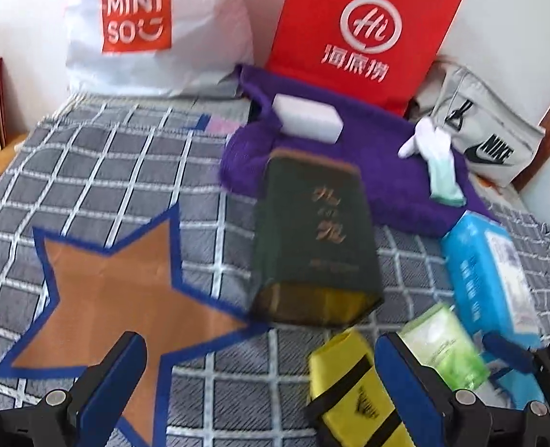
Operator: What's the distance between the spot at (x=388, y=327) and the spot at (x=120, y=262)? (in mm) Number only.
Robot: 219
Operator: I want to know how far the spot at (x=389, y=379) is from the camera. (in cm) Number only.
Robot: 9.2
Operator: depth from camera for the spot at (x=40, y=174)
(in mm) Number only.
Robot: 221
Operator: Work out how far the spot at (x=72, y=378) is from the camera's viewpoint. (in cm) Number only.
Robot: 13.7
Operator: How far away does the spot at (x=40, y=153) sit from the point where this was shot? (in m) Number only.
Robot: 0.234
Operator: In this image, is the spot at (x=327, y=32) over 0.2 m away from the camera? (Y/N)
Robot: Y
